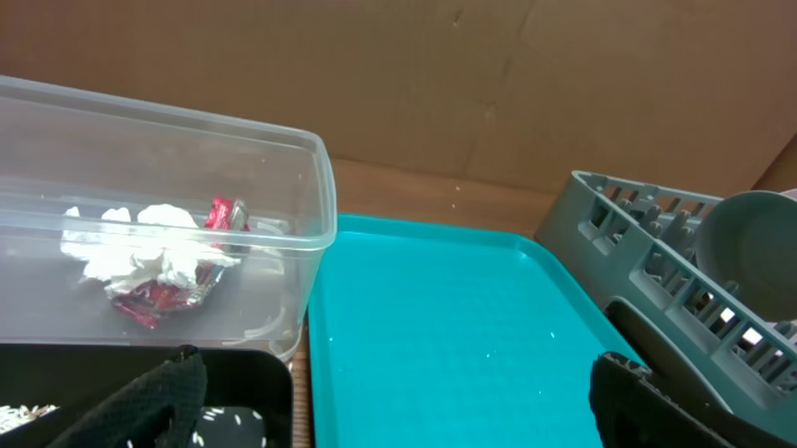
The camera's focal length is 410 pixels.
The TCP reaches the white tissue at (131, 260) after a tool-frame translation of 14.6cm to the left, 4.2cm down and 11.7cm forward.
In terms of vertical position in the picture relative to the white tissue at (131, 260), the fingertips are further down.
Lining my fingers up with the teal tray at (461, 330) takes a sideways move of 5.6cm to the right.
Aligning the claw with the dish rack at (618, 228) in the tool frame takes 24.6cm to the right and 13.0cm down.
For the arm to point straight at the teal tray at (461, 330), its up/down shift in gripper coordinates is 17.1cm down.
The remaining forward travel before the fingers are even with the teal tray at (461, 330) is 21.2cm.
